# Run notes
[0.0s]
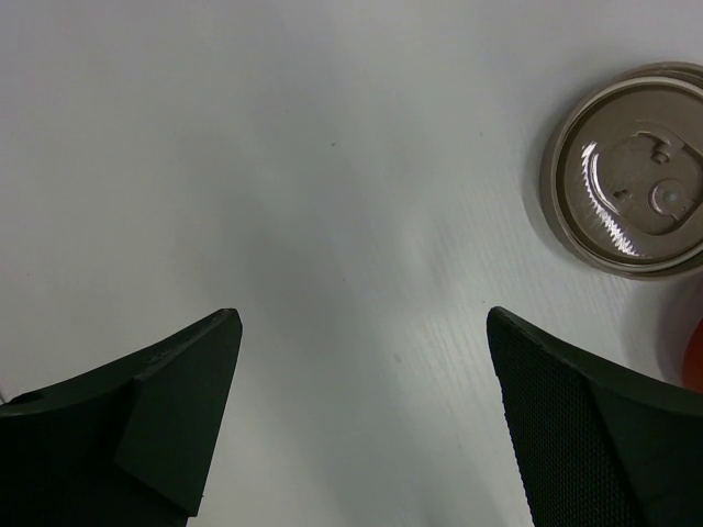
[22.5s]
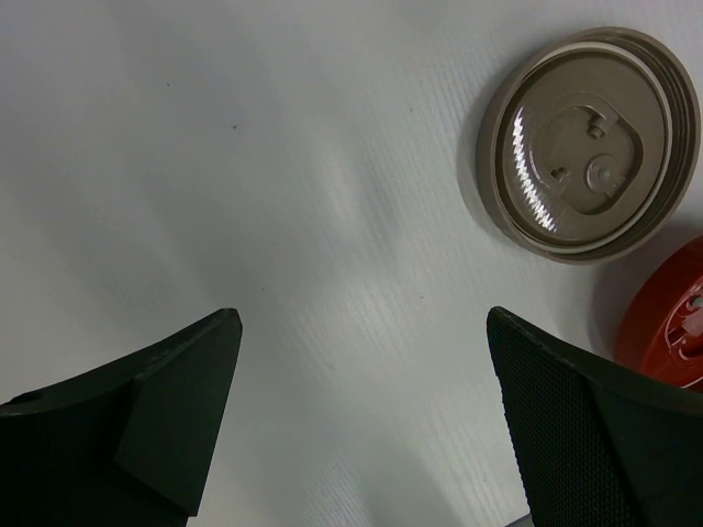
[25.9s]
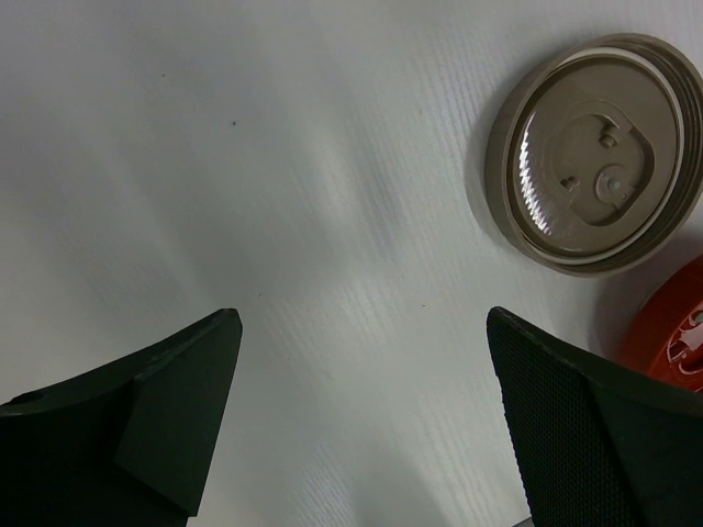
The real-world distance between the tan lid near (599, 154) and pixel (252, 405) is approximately 222 mm.
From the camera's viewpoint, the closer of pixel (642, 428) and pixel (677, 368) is pixel (642, 428).
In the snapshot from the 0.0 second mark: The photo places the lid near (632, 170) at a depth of 239 mm.
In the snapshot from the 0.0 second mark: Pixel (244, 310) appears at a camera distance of 265 mm.
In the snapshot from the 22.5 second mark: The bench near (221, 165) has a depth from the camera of 202 mm.
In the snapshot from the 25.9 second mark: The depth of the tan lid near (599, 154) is 218 mm.
